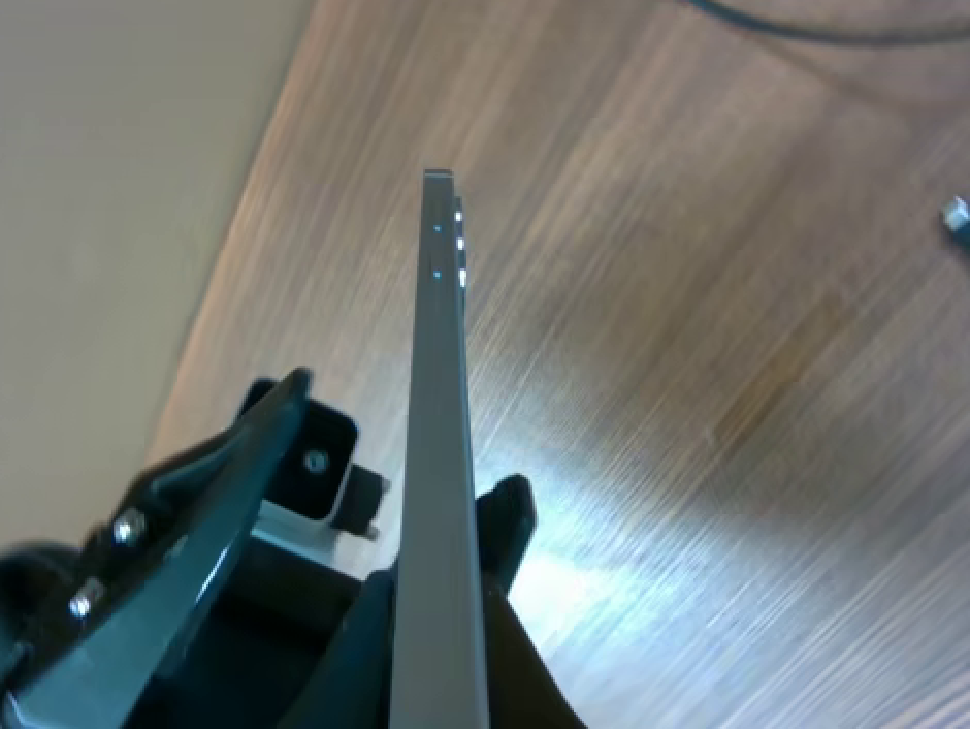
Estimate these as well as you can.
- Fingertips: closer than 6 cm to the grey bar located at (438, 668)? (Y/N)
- Y.
